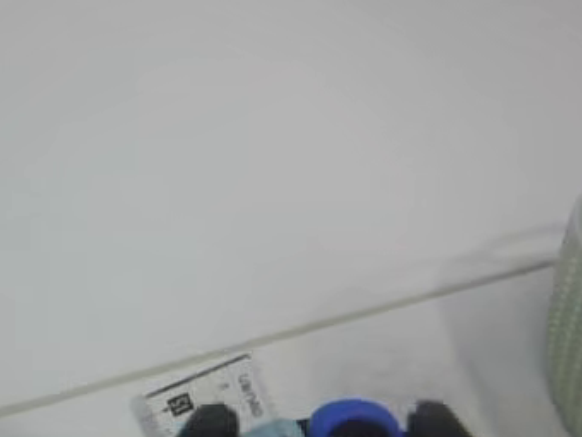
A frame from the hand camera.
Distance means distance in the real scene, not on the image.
point [312, 340] distance from point [84, 199] - 15 cm
range to point [231, 223] - 44 cm
depth of point [312, 340] - 39 cm
point [322, 340] range from camera - 39 cm
camera-to-point [36, 316] distance - 39 cm
depth at point [84, 199] - 45 cm
